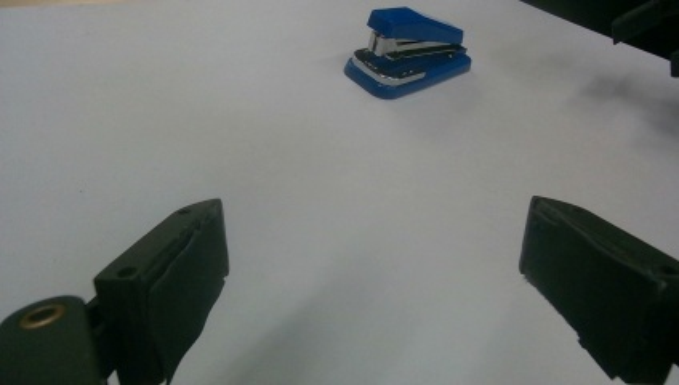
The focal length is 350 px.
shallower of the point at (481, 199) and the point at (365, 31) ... the point at (481, 199)
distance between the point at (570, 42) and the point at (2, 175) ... 59.7 centimeters
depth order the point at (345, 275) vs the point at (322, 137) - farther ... the point at (322, 137)
